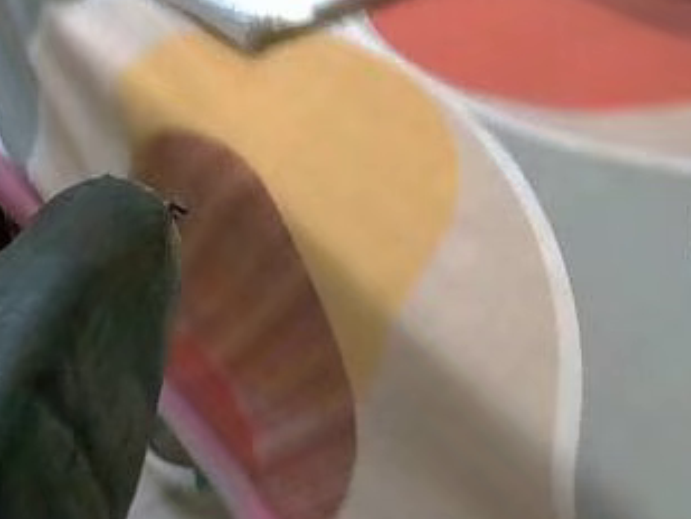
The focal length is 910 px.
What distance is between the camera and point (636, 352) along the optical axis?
394 mm

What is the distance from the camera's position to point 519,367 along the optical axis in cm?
39.7

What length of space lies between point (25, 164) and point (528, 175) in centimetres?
50.0

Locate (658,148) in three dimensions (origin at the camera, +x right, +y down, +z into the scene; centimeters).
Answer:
(17.8, -6.3, 50.6)

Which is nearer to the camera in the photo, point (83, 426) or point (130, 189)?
point (83, 426)

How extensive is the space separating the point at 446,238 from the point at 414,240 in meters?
0.016

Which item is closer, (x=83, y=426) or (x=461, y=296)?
(x=83, y=426)

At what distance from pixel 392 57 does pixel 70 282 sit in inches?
20.63

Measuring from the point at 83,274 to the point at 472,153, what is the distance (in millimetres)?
438

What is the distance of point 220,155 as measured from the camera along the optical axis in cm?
53.3

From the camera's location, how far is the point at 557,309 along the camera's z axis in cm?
41.4

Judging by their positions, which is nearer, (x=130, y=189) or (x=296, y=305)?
(x=130, y=189)

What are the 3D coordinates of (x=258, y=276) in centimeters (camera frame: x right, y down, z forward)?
(-4.9, 0.8, 52.1)

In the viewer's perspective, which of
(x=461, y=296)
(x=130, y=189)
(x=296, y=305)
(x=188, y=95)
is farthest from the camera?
(x=188, y=95)

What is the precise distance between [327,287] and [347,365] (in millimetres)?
41

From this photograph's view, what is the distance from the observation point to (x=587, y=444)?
368 millimetres

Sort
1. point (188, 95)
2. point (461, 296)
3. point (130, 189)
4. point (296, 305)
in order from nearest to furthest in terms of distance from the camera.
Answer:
point (130, 189), point (461, 296), point (296, 305), point (188, 95)

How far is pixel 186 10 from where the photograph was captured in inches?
24.63

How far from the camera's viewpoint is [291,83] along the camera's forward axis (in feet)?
1.834

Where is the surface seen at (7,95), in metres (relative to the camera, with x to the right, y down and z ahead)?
(-0.295, -0.145, 0.804)

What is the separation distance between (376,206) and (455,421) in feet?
0.402

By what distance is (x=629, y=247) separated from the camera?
44.3cm

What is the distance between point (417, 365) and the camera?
427 mm
